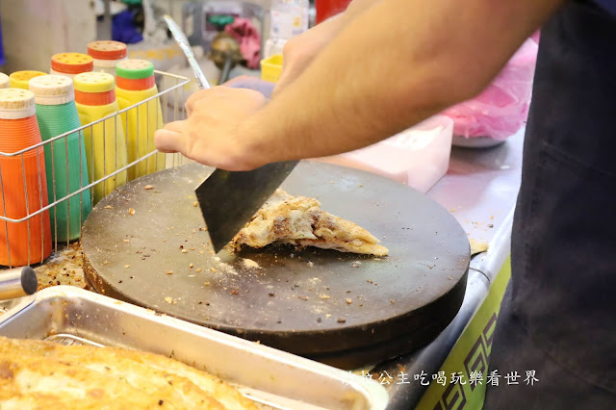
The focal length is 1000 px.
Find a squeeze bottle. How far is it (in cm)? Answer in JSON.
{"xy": [63, 154], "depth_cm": 113.1}
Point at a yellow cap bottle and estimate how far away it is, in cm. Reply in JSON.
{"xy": [102, 131], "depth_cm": 118.5}
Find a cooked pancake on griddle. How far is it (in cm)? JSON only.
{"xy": [304, 227], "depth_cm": 112.4}
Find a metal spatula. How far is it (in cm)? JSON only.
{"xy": [224, 185], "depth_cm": 105.9}
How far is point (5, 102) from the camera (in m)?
1.04
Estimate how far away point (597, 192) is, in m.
0.88
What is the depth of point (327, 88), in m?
0.83
